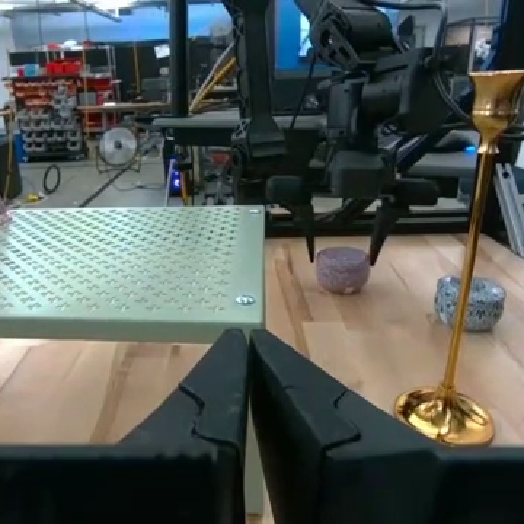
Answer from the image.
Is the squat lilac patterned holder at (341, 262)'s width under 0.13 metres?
Yep

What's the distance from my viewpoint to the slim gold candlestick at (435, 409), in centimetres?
33.3 centimetres

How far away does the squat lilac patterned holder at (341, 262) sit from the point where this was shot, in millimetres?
554 millimetres

